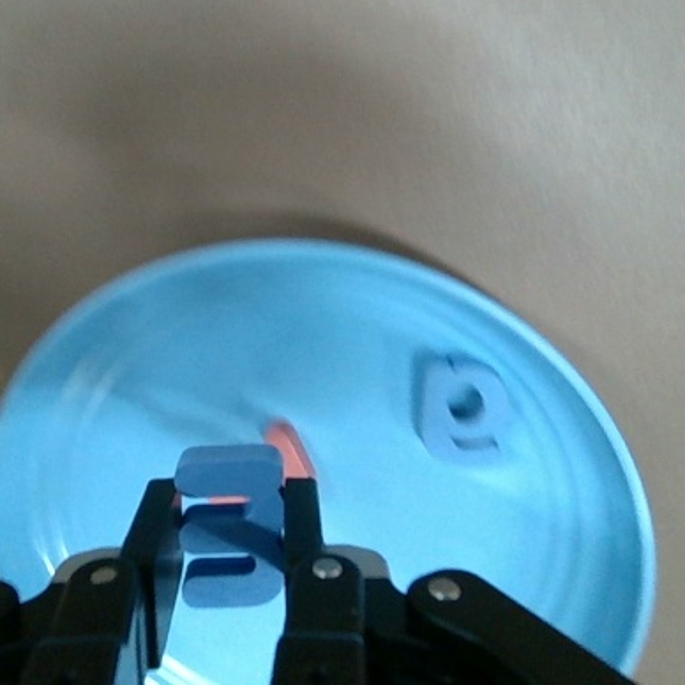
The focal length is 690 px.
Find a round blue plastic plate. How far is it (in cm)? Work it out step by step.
Position in the image: (216, 341)
Edge pixels: (5, 397), (637, 477)
Size in the image = √((637 − 5)² + (477 − 397)²) = 637 px
Physical size ≈ 17.4 cm
Distance = focal length × physical size / size in the image = 690 × 17.4 / 637 = 18.8 cm
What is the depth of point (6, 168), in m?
0.207
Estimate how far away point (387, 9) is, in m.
0.180
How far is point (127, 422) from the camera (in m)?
0.217
